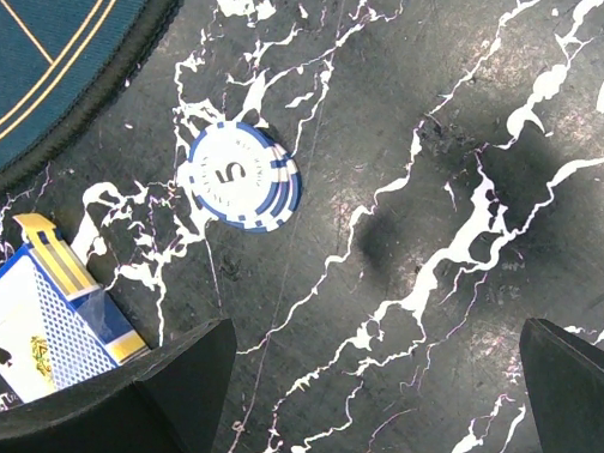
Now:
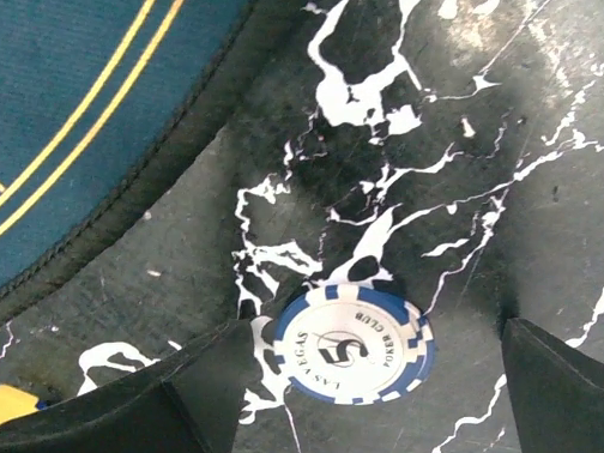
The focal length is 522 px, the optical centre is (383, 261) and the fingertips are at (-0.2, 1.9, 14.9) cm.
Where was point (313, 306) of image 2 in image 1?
[209, 134]
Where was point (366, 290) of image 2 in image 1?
[242, 124]
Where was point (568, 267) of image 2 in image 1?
[384, 114]
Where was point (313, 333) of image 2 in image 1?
[211, 157]
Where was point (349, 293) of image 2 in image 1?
[231, 124]
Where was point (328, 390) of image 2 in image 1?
[223, 207]
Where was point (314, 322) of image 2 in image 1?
[211, 148]
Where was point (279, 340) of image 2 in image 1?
[190, 163]
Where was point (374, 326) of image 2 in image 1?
[248, 151]
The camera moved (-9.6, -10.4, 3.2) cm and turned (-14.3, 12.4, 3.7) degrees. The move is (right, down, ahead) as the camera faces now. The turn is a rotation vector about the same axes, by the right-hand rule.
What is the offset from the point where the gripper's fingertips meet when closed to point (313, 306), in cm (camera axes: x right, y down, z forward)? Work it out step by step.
Match in image 1: (209, 134)
Lens distortion: small
With the camera's turn undone = (209, 134) rotated by (14.3, -12.4, -3.7) degrees = (29, -22)
Disparity in y = -22 − 306 = -328 px
Pixels from centre = -22 − 261 = -283 px
Depth = (focal length × move down − pixels from centre × move ahead) / disparity = (522 × (-10.4) − (-283) × 3.2) / (-328) = (-5428.8 − (-905.6)) / (-328) = -4523.2 / (-328) = 13.8 cm
Right of the camera = (x − centre x) × depth / focal length = (313 − 383) × 13.8 / 522 = -1.9 cm
Down from the camera = (y − centre y) × depth / focal length = (306 − 261) × 13.8 / 522 = 1.2 cm
From the fingertips = (right, down, depth) − fingertips = (-1.9, 1.2, 13.8) − (-0.2, 1.9, 14.9) = (-1.7, -0.7, -1.1) cm
Is that point where the fingertips would close? maybe
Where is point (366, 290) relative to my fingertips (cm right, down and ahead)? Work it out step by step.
Match in image 1: (242, 124)
Lens distortion: small
With the camera's turn undone = (242, 124) rotated by (14.3, -12.4, -3.7) degrees = (71, -35)
Disparity in y = -35 − 290 = -325 px
Pixels from centre = -35 − 261 = -296 px
Depth = (focal length × move down − pixels from centre × move ahead) / disparity = (522 × (-10.4) − (-296) × 3.2) / (-325) = (-5428.8 − (-947.2)) / (-325) = -4481.6 / (-325) = 13.8 cm
Right of the camera = (x − centre x) × depth / focal length = (366 − 383) × 13.8 / 522 = -0.4 cm
Down from the camera = (y − centre y) × depth / focal length = (290 − 261) × 13.8 / 522 = 0.8 cm
From the fingertips = (right, down, depth) − fingertips = (-0.4, 0.8, 13.8) − (-0.2, 1.9, 14.9) = (-0.2, -1.1, -1.1) cm
Is that point where the fingertips would close? maybe
